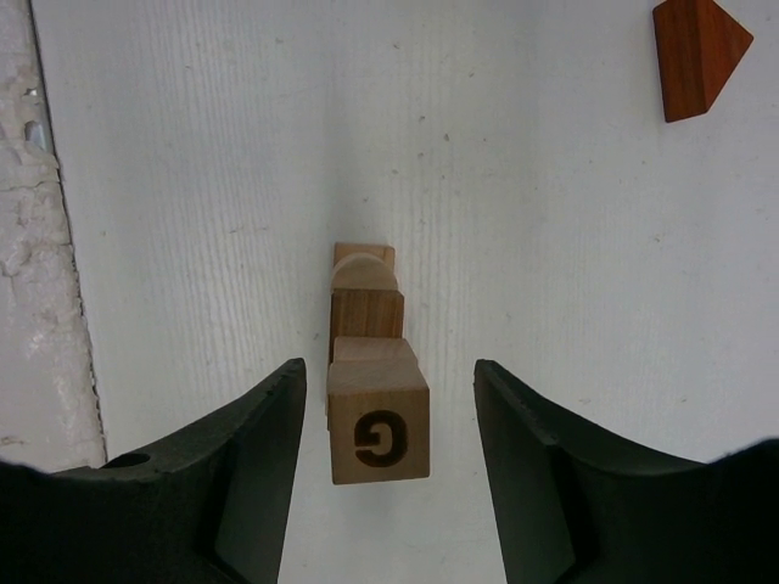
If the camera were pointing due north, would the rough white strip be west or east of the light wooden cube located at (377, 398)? west
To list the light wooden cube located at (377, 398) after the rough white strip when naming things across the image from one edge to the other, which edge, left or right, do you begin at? left
